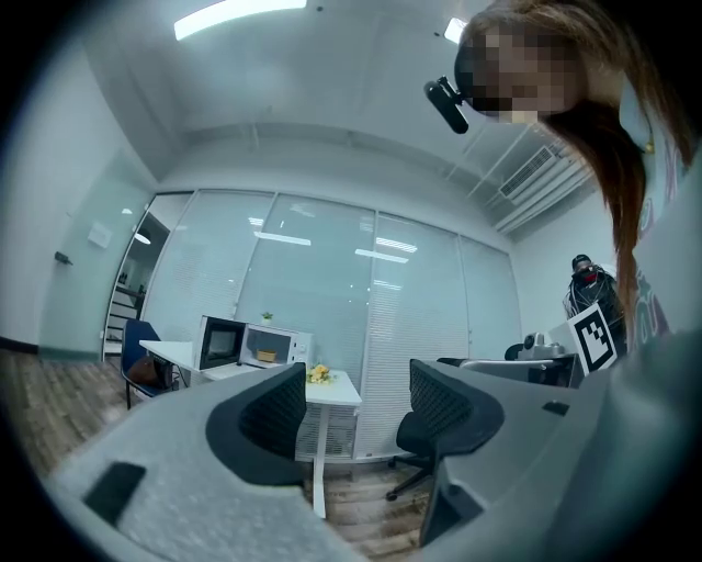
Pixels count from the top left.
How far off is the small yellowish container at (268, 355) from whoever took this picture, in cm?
82.4
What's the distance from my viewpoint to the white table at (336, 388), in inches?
29.0
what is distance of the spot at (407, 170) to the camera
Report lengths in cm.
199.1
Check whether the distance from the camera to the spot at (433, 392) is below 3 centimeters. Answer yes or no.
no
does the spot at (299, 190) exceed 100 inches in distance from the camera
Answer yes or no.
no
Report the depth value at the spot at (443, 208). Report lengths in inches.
74.3
